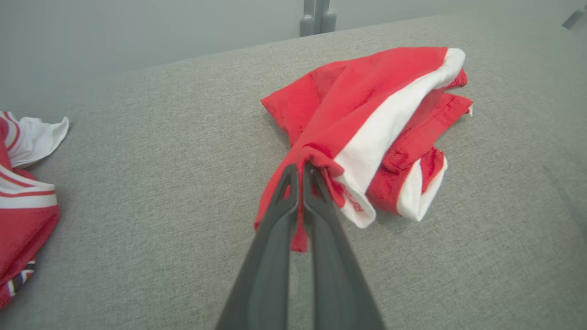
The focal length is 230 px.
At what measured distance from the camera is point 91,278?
0.557 ft

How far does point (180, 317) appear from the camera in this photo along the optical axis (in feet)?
0.522

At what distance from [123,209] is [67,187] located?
2.77 inches

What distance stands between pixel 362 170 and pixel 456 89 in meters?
0.245

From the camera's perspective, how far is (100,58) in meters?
0.524

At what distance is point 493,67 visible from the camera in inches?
11.88

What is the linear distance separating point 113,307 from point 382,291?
0.204 m

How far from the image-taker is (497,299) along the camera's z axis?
16.8 centimetres

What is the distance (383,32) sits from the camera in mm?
356

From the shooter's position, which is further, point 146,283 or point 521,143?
point 521,143

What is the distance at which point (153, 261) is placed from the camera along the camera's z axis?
0.577ft

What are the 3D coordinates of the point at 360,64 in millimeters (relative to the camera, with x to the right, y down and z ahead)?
(61, -85, 201)

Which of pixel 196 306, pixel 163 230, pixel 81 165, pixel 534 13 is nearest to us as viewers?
pixel 196 306

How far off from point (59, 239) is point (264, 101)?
223mm

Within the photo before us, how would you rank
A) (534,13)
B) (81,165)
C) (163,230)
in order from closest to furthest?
1. (163,230)
2. (81,165)
3. (534,13)

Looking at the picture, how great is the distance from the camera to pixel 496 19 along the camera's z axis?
38.7 cm

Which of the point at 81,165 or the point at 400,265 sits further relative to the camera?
the point at 81,165

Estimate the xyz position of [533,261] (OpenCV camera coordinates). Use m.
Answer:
(0.208, 0.089, 0.180)

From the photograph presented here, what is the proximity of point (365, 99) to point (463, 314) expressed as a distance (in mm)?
180

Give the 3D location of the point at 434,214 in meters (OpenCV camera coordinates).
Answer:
(0.125, 0.050, 0.195)

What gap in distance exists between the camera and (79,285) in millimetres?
167

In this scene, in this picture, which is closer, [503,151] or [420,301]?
[420,301]

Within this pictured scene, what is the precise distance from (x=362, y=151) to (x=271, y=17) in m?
0.600
